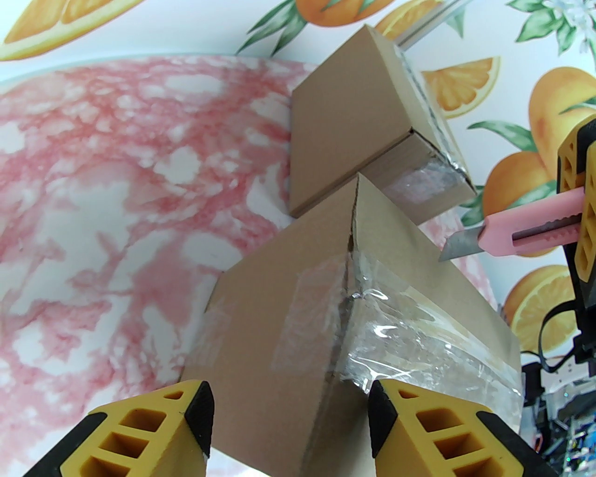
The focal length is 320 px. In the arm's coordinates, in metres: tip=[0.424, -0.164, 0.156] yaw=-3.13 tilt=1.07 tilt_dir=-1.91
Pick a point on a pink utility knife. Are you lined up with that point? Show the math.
Pink utility knife: pixel (549, 222)
Spot straight below the gripper: (166, 385)
Error right in the picture ≈ 0.079 m
Error up in the picture ≈ 0.044 m
Picture right, in the arm's axes = (cos(yaw), sin(yaw)) = (cos(-3.13), sin(-3.13)) = (-1.000, -0.012)
Picture up, in the arm's axes = (-sin(yaw), cos(yaw)) = (0.012, -1.000)
Move = error right * picture right + error up * picture up = 0.079 * (-1.000, -0.012) + 0.044 * (0.012, -1.000) = (-0.078, -0.045) m
New position = tip + move = (0.424, -0.164) + (-0.078, -0.045) = (0.346, -0.209) m
Length of the move = sqrt((-0.078)^2 + (-0.045)^2) = 0.090 m
Lined up (within 0.02 m)? 0.090 >= 0.02, so no
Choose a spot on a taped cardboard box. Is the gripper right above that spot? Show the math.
Taped cardboard box: pixel (365, 115)
Spot straight below the gripper: (166, 385)
Error right in the picture ≈ 0.115 m
Error up in the picture ≈ 0.232 m
Picture right, in the arm's axes = (cos(yaw), sin(yaw)) = (cos(-3.13), sin(-3.13)) = (-1.000, -0.012)
Picture up, in the arm's axes = (-sin(yaw), cos(yaw)) = (0.012, -1.000)
Move = error right * picture right + error up * picture up = 0.115 * (-1.000, -0.012) + 0.232 * (0.012, -1.000) = (-0.112, -0.233) m
New position = tip + move = (0.424, -0.164) + (-0.112, -0.233) = (0.312, -0.397) m
Length of the move = sqrt((-0.112)^2 + (-0.233)^2) = 0.259 m
Lined up (within 0.02 m)? 0.259 >= 0.02, so no
